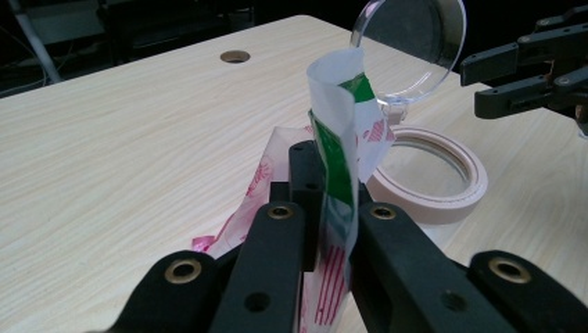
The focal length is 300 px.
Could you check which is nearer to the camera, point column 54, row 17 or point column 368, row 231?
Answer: point column 368, row 231
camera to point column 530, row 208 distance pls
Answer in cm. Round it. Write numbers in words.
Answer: thirty centimetres
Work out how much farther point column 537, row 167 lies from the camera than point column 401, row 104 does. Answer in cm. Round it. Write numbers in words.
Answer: twelve centimetres
